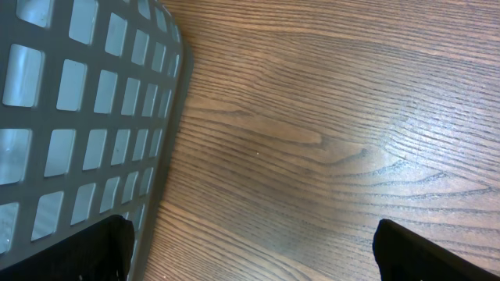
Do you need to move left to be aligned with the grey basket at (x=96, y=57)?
Yes
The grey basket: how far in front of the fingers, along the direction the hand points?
Projected onto the approach axis, the distance from the fingertips to the grey basket comes to 74 mm.
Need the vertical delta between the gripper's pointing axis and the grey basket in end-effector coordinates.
The vertical component of the grey basket's offset from the gripper axis, in the wrist image, is 53 mm up.
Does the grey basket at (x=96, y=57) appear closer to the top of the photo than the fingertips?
Yes.
